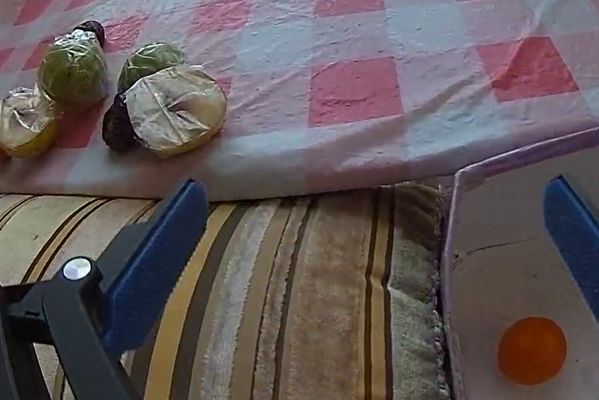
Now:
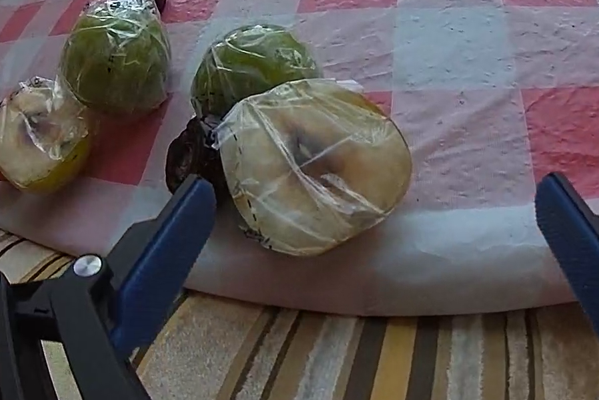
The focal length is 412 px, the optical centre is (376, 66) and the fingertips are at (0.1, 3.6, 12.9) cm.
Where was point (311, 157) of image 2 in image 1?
[173, 102]
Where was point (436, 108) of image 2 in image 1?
[256, 82]
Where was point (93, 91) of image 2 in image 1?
[59, 88]
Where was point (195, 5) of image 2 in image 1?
[123, 40]
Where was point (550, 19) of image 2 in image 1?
[343, 22]
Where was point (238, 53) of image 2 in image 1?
[142, 57]
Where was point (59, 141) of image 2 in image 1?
[37, 122]
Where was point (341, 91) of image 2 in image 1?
[192, 70]
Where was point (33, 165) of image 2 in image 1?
[21, 136]
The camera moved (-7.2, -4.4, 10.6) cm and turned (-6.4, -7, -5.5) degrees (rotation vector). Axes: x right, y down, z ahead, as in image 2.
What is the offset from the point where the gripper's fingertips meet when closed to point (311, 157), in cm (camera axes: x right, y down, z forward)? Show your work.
In image 1: (173, 102)
Lens distortion: significant, but it mostly cancels in the depth
Corrected for the turn = (173, 102) rotated by (6.4, 7, 5.5) degrees = (232, 39)
Disparity in y = 39 - 157 = -118 px
Pixels from centre = 39 - 66 = -27 px
Depth = (focal length * move down - pixels from centre * move ahead) / disparity = (412 * (-4.4) - (-27) * 10.6) / (-118) = (-1812.8 - (-286.2)) / (-118) = -1526.6 / (-118) = 12.9 cm
Right of the camera = (x - centre x) * depth / focal length = (311 - 376) * 12.9 / 412 = -2.0 cm
Down from the camera = (y - centre y) * depth / focal length = (157 - 66) * 12.9 / 412 = 2.8 cm
Offset = (right, down, depth) - fingertips = (-2.0, 2.8, 12.9) - (0.1, 3.6, 12.9) = (-2.1, -0.8, 0.0) cm
Between the fingers? maybe
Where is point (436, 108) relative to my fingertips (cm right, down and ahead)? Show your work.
In image 1: (256, 82)
Lens distortion: small
Corrected for the turn = (256, 82) rotated by (6.4, 7, 5.5) degrees = (310, 27)
Disparity in x = 310 - 436 = -126 px
Pixels from centre = 310 - 376 = -66 px
Depth = (focal length * move right - pixels from centre * move ahead) / disparity = (412 * (-7.2) - (-66) * 10.6) / (-126) = (-2966.4 - (-699.6)) / (-126) = -2266.8 / (-126) = 18.0 cm
Right of the camera = (x - centre x) * depth / focal length = (436 - 376) * 18.0 / 412 = 2.6 cm
Down from the camera = (y - centre y) * depth / focal length = (108 - 66) * 18.0 / 412 = 1.8 cm
Offset = (right, down, depth) - fingertips = (2.6, 1.8, 18.0) - (0.1, 3.6, 12.9) = (2.5, -1.8, 5.1) cm
Between the fingers? no
